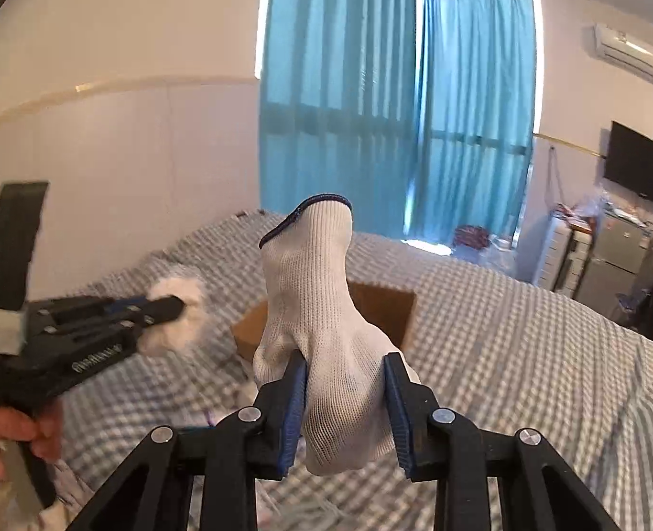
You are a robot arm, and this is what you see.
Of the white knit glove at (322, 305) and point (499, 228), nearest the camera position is the white knit glove at (322, 305).
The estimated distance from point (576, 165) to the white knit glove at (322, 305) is 2.25 m.
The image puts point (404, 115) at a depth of 1.85 m.
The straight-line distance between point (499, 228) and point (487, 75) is 1.23 m.
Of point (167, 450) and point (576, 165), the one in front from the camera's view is point (167, 450).
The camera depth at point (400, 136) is 1.89 m.
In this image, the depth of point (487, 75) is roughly 1.64 m.
